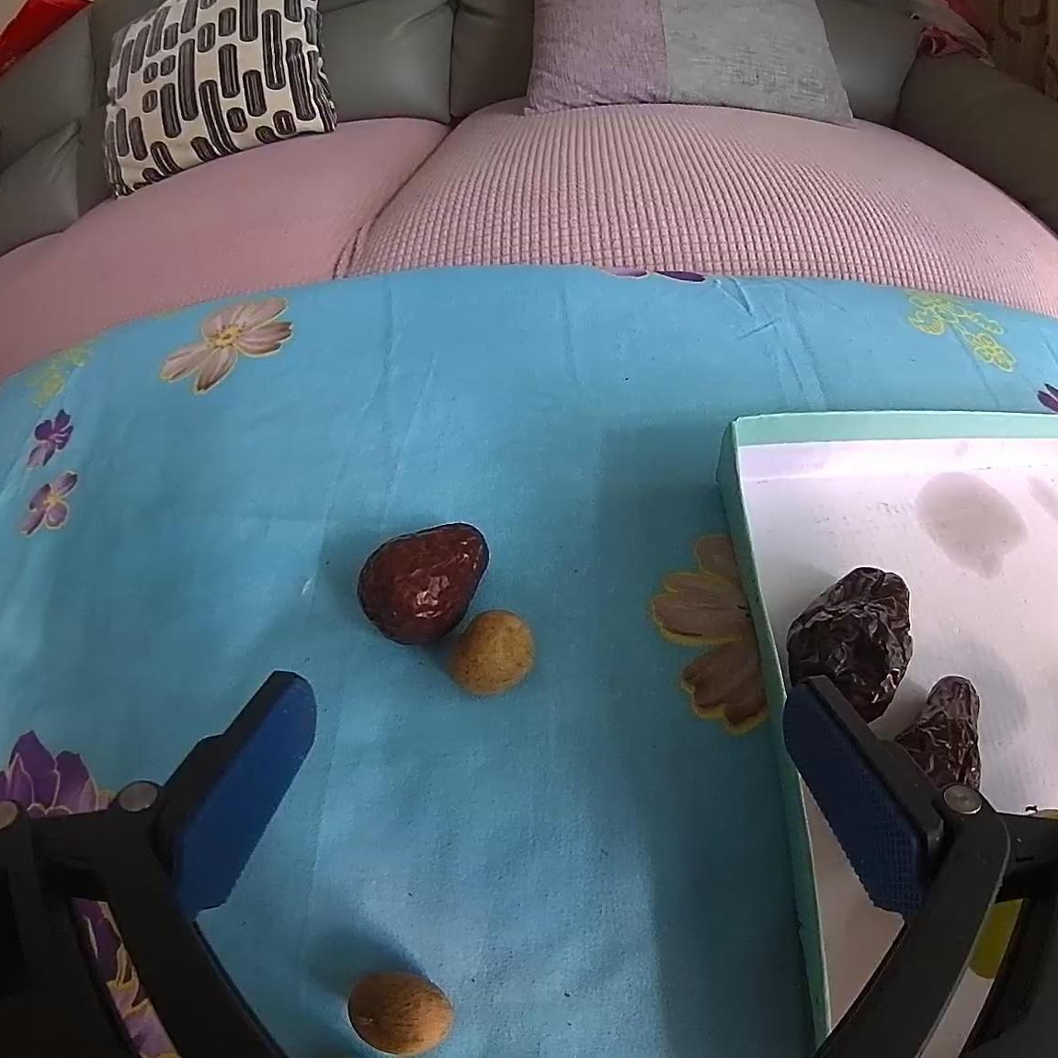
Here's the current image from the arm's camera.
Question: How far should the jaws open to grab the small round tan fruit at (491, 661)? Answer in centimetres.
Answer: Approximately 2.6 centimetres.

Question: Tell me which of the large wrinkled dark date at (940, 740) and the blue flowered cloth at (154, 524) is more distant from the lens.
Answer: The blue flowered cloth sits farther back.

